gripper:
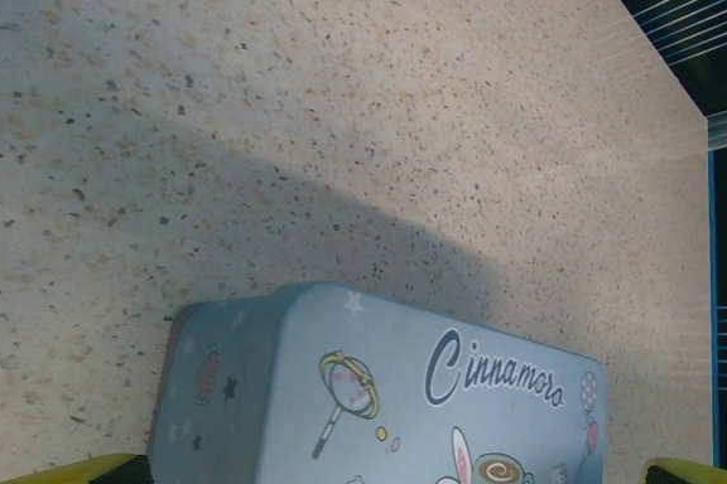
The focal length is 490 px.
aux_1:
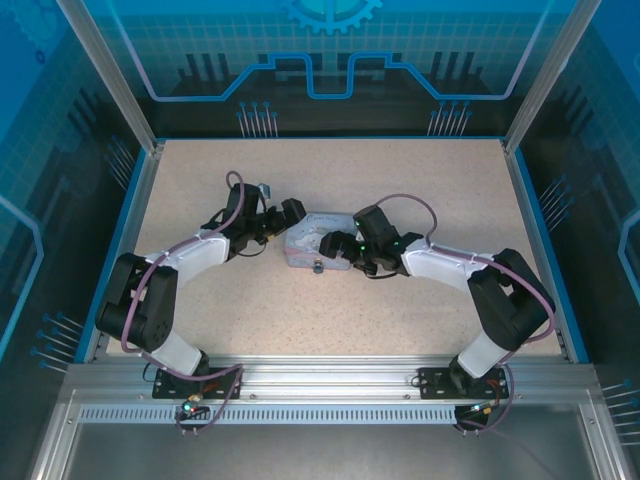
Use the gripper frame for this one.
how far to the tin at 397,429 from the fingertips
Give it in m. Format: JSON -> {"result_m": 0.040}
